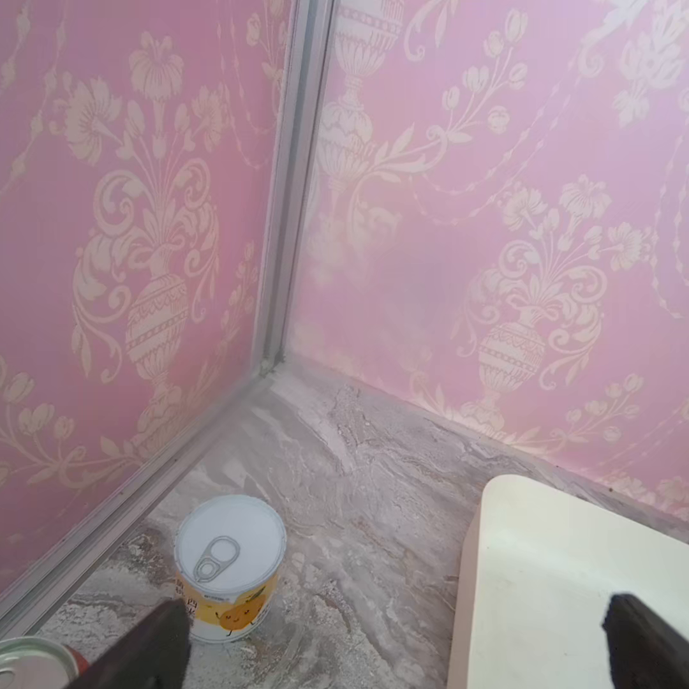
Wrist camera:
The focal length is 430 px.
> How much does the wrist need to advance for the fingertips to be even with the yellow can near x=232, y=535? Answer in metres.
0.165
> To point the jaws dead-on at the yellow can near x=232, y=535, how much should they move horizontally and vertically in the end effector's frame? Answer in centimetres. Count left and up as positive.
12.1, -15.0
